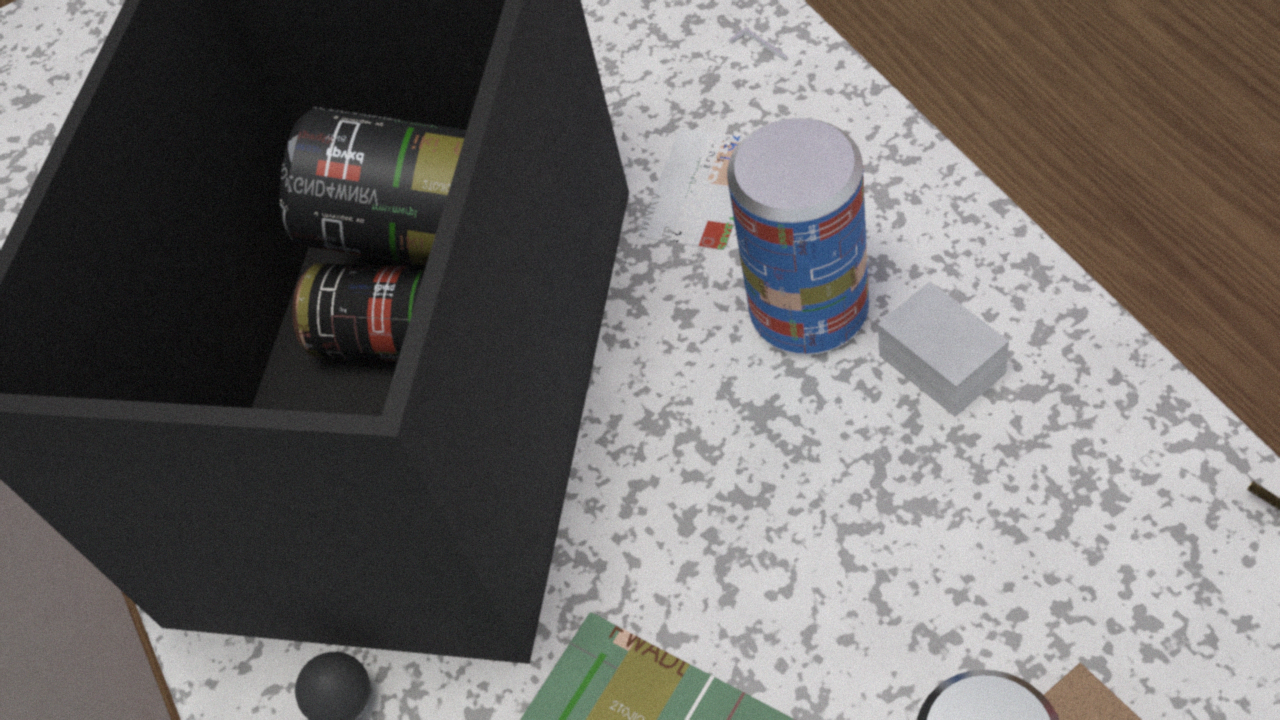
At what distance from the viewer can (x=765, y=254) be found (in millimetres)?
707

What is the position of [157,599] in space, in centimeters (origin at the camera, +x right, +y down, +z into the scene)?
(-23.9, 11.9, 70.9)

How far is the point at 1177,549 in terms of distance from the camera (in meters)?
0.68

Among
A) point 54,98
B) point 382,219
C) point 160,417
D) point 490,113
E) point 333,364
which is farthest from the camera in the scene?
point 54,98

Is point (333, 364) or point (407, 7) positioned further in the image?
point (333, 364)

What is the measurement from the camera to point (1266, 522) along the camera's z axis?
2.237 ft

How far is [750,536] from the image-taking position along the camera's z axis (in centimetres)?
72.1

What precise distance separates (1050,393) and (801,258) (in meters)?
0.15

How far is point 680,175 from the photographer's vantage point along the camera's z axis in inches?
33.86

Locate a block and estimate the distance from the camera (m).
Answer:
(943, 348), 0.729 m

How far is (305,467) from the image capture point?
555mm

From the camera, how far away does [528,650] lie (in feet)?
2.29

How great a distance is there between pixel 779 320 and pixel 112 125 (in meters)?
0.34

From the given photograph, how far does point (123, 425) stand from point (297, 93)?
32.4 centimetres

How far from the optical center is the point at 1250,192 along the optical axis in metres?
1.63

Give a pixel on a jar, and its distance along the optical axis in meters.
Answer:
[367,184], 0.732 meters

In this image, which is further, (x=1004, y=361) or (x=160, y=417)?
(x=1004, y=361)

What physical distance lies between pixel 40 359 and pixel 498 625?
0.23 meters

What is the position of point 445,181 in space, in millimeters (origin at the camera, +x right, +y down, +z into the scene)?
(-99, -91, 731)
